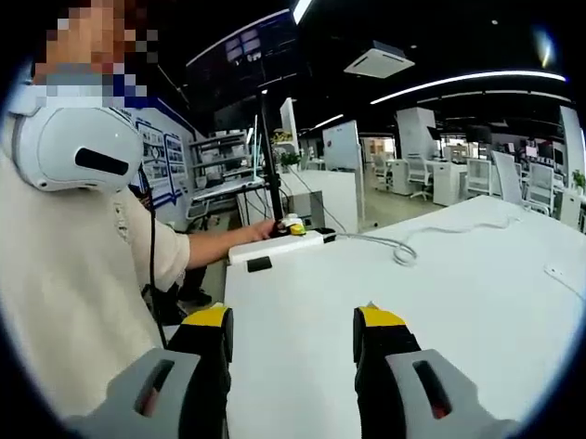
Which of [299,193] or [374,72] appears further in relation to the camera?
[374,72]

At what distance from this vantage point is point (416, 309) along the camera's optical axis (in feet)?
0.687

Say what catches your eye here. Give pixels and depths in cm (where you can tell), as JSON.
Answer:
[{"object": "beige shirt", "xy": [71, 302]}, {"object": "white headset", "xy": [75, 148]}, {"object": "power strip", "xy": [275, 247], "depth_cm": 44.6}, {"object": "cable", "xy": [397, 250]}, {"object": "white table", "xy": [461, 302]}]

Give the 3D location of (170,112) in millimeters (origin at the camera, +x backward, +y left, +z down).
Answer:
(-2835, 2384, -2089)

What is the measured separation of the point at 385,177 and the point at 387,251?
4650mm

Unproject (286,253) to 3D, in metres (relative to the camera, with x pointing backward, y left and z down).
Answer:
(-0.438, 0.015, 0.078)

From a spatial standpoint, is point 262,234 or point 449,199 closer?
point 262,234

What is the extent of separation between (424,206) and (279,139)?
113.38 inches

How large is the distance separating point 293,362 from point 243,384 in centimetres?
6.2

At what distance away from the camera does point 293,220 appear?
0.544 metres

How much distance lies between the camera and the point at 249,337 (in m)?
0.217

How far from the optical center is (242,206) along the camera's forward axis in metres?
1.754

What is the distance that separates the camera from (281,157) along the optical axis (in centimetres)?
310.9

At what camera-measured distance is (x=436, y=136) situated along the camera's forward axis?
134.30 inches

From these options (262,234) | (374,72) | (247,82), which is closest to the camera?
(262,234)

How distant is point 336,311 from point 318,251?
0.620ft

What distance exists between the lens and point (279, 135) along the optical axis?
3184 mm

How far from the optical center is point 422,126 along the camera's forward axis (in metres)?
4.580
